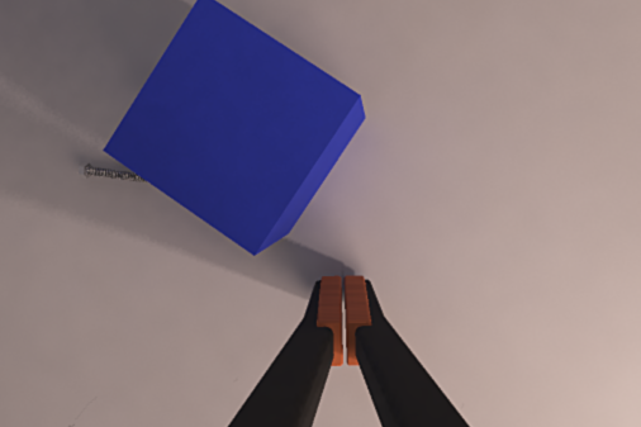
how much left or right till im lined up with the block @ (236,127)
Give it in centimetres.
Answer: left: 2.6 cm
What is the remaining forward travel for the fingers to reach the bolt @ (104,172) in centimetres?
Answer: 1.2 cm
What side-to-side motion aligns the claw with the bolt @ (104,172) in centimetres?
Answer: left: 8.1 cm
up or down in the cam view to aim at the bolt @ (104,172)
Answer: up
